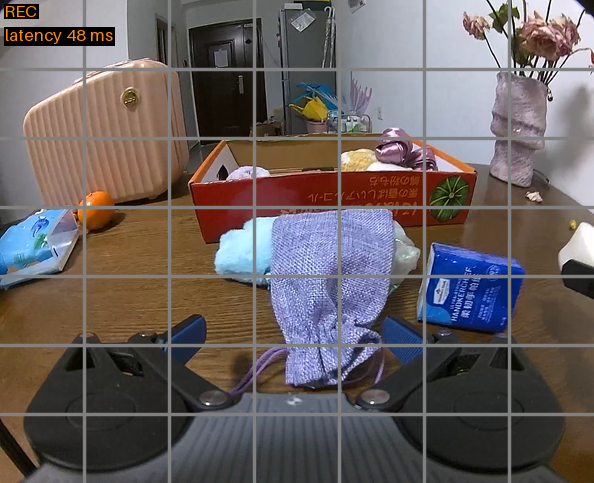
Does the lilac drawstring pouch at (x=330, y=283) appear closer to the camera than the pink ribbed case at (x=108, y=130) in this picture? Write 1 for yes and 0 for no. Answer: 1
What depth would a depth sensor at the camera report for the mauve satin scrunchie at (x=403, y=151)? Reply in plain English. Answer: It's about 34.3 cm away.
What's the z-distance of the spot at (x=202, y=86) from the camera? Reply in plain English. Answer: It's roughly 380.4 cm from the lens.
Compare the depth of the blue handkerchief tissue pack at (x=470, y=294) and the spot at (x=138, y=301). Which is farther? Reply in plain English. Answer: The spot at (x=138, y=301), I'd say.
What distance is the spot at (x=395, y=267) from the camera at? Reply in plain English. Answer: Looks like 19.9 cm.
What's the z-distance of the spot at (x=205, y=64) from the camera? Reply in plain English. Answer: Somewhere near 361.0 cm.
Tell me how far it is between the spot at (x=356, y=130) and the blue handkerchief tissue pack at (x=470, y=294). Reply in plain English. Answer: My estimate is 182.2 cm.
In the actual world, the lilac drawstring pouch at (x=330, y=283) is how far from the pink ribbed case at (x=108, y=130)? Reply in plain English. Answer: The distance is about 40.6 cm.
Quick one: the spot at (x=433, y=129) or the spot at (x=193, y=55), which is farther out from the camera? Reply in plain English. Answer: The spot at (x=193, y=55), I'd say.
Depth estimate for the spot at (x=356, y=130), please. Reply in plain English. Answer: Looks like 175.3 cm.
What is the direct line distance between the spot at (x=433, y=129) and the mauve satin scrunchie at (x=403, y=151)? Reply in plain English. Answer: roughly 97.6 cm
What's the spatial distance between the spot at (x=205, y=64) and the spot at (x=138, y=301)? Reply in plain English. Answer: About 471.6 cm apart.
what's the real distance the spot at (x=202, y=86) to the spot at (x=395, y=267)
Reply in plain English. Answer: About 475.0 cm apart.
